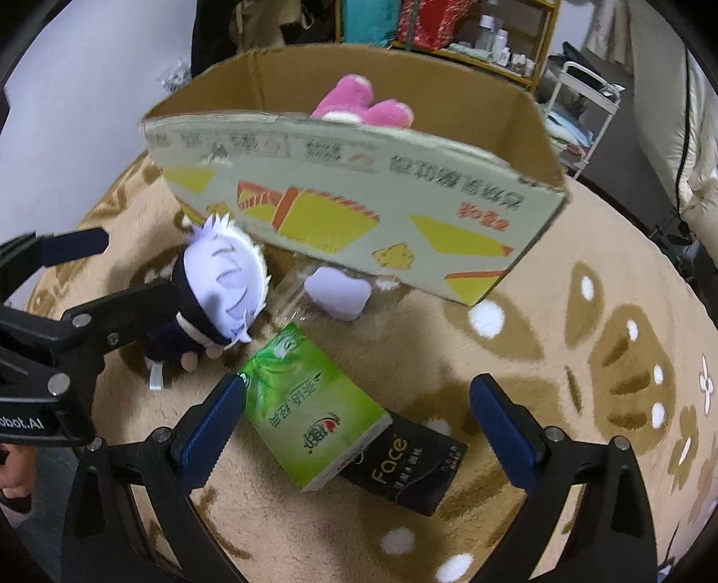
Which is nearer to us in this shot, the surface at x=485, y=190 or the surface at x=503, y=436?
surface at x=503, y=436
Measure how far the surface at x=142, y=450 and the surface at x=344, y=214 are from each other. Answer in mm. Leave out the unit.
136
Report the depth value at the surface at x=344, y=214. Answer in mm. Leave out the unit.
140
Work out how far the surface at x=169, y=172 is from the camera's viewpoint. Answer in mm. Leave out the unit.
146
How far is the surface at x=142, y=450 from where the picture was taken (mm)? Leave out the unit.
53
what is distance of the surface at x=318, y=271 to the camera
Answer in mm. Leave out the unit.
184
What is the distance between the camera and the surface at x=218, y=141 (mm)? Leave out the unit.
112
